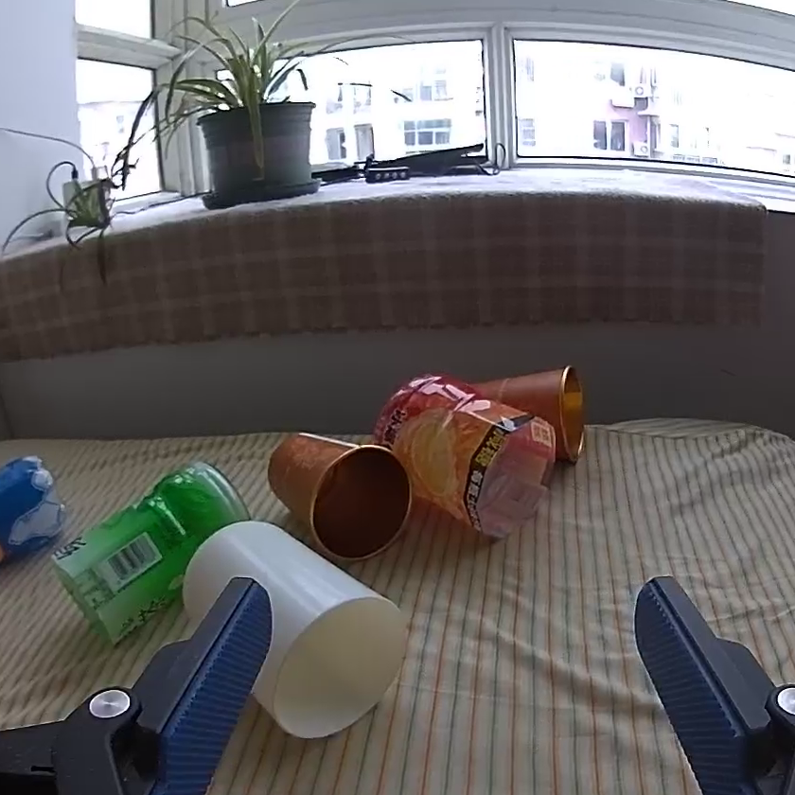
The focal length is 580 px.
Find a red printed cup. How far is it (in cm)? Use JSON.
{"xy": [470, 454], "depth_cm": 33.0}
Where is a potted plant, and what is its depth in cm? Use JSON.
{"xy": [257, 151], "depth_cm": 56.7}
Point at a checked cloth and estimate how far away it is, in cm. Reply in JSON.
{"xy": [371, 265], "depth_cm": 53.1}
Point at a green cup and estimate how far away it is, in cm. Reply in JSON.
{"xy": [144, 549], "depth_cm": 28.1}
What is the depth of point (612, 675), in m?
0.256
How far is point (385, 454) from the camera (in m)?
0.346
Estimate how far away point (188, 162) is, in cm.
111.2
